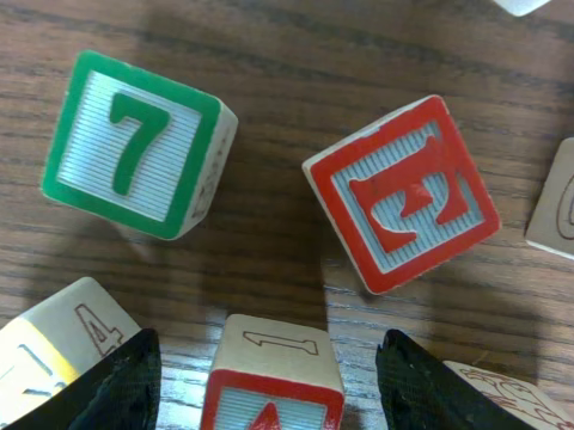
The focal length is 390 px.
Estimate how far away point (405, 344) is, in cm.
8.3
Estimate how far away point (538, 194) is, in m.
0.104
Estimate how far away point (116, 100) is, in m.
0.074
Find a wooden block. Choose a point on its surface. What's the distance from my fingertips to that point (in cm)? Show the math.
Where the fingertips would meet: pixel (262, 352), depth ≈ 9.5 cm
Wooden block: pixel (275, 382), depth ≈ 8.1 cm
Forward = object depth - fingertip depth = 8.1 - 9.5 = -1.4 cm
Right of the fingertips ≈ 0.3 cm
Down from the fingertips ≈ 0.1 cm
Total distance = sqrt(forward^2 + right^2 + down^2) = sqrt((-1.4)^2 + 0.3^2 + 0.1^2) = 1.4 cm
